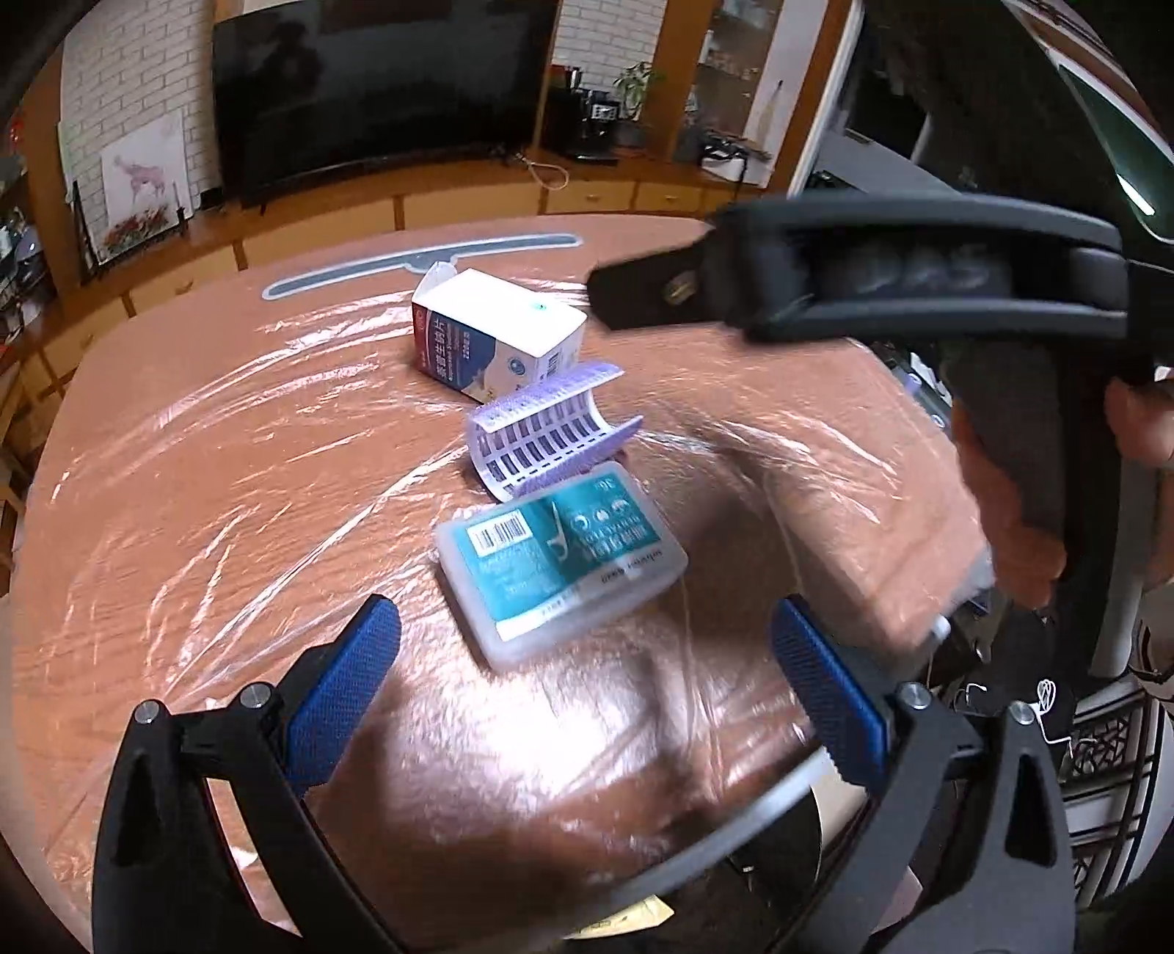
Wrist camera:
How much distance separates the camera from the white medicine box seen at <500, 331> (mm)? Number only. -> 201
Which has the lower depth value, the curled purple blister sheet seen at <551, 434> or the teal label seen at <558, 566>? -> teal label
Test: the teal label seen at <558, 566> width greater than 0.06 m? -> No.
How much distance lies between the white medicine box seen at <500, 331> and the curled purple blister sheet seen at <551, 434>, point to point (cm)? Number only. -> 5.5
